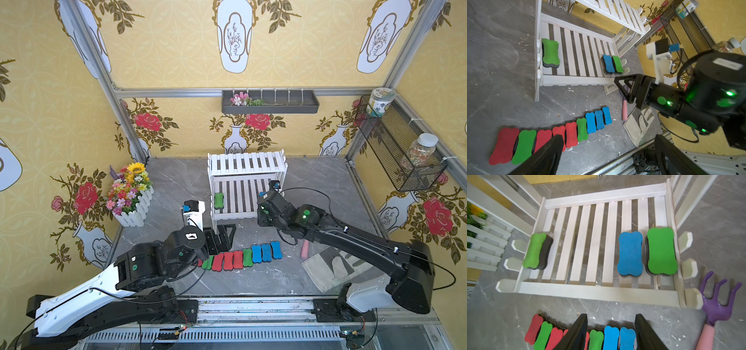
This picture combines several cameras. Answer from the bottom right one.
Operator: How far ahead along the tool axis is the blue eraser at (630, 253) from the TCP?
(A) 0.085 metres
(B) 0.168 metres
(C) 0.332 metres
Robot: (A) 0.085 metres
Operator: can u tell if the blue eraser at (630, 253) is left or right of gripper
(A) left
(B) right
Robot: (B) right
